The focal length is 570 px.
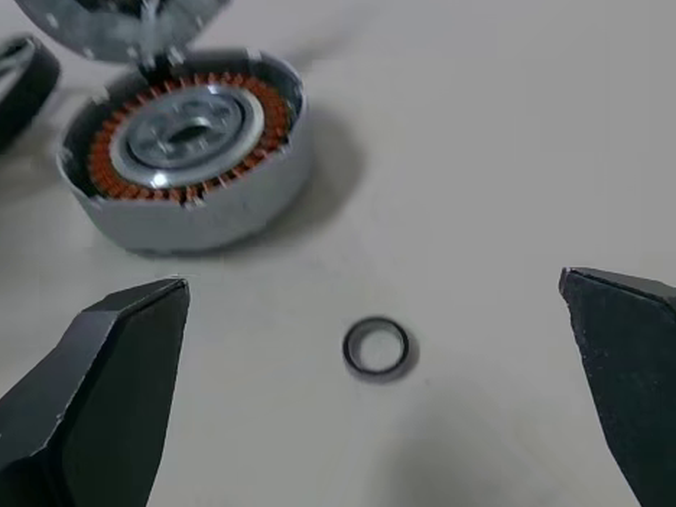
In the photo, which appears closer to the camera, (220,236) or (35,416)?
(35,416)

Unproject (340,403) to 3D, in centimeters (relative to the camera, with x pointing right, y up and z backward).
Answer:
(0.0, -4.2, -16.1)

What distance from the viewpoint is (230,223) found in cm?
19.4

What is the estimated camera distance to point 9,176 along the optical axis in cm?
24.9

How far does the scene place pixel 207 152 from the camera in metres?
0.20

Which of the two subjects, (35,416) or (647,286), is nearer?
(35,416)

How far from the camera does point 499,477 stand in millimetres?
144

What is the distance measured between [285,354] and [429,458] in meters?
0.05

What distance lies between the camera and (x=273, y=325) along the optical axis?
0.593 feet

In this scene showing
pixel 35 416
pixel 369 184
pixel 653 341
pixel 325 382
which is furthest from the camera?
pixel 369 184

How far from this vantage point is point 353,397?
0.531 ft

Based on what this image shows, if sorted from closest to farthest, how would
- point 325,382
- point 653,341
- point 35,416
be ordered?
point 35,416
point 653,341
point 325,382

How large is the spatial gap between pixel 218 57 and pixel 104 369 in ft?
0.64

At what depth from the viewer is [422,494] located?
144mm

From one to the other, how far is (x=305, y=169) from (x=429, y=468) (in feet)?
0.37

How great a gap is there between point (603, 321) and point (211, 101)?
6.89 inches

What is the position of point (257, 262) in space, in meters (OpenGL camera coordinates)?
(-0.028, -0.003, -0.199)

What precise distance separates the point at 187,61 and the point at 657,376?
0.708ft

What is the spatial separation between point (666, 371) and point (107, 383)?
0.238 ft

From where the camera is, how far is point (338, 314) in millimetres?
180

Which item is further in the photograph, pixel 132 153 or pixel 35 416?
pixel 132 153

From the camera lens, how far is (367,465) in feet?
0.49

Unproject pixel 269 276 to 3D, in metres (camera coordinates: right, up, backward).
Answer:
(-0.024, -0.008, -0.194)
